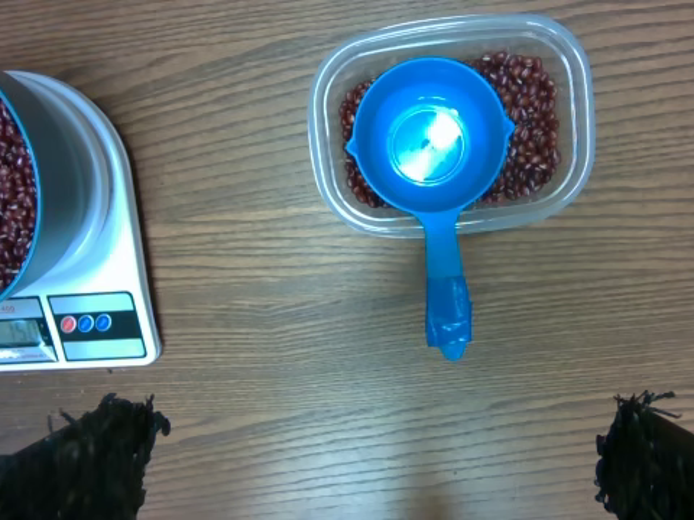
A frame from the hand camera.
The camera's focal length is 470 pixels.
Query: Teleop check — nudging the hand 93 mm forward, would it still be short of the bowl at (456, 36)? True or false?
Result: True
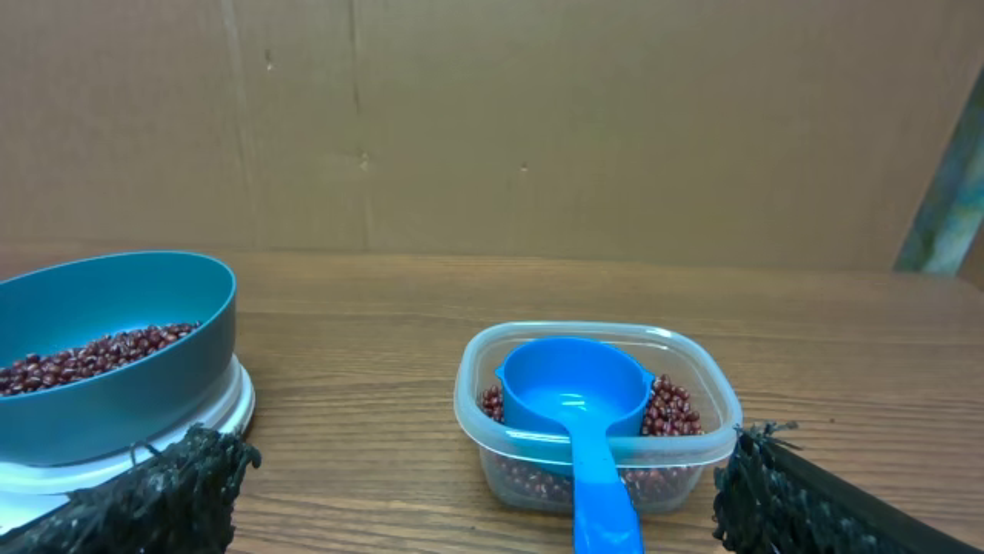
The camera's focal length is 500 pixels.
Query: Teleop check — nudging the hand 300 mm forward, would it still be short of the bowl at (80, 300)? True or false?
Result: False
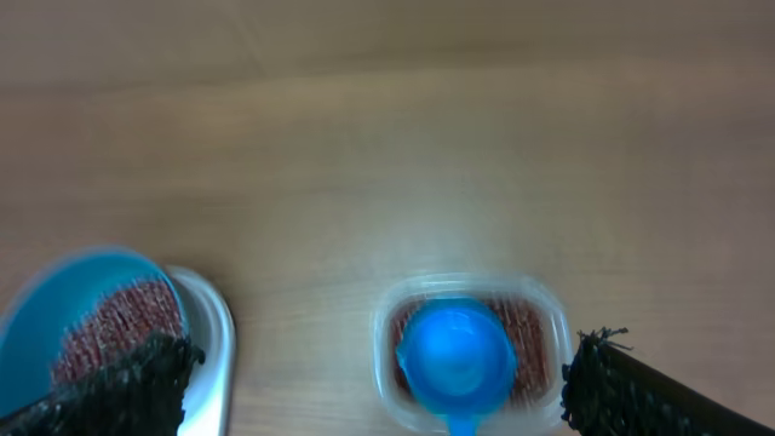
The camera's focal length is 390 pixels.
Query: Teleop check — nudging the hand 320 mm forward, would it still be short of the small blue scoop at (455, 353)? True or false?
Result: False
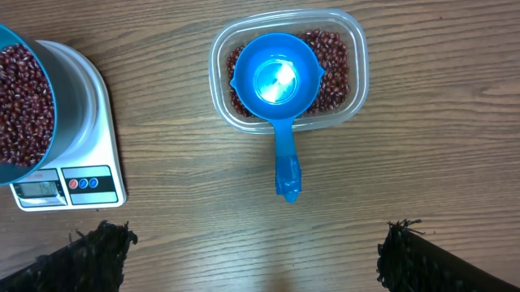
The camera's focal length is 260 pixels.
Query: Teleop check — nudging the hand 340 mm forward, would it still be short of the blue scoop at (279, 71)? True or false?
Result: False
